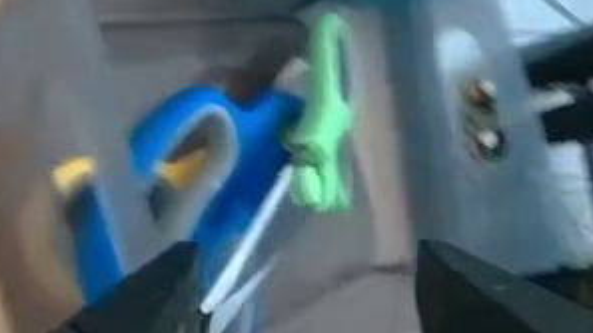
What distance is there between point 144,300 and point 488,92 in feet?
0.828

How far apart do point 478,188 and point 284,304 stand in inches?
4.46

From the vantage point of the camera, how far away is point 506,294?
8.5 cm

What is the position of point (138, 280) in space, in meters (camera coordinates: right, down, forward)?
(-0.022, 0.015, 0.086)

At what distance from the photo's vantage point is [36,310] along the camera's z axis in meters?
0.166

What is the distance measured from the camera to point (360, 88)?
0.326 meters

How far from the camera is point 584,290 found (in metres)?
2.148

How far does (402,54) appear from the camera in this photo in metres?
0.346

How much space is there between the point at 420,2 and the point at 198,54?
0.137 m

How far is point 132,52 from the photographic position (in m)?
0.221

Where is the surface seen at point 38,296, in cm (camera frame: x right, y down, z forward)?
(-6.7, 3.4, 16.4)

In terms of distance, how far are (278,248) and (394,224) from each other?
0.281 feet

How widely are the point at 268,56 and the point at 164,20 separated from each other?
5.5 centimetres

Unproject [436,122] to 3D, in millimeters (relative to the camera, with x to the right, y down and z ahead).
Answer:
(68, -22, 325)

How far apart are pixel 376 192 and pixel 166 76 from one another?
5.03 inches

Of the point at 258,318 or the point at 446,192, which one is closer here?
the point at 258,318

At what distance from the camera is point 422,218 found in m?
0.323

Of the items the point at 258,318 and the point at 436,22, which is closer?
the point at 258,318

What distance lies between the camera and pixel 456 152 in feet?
1.035

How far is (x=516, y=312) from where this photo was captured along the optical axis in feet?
0.259
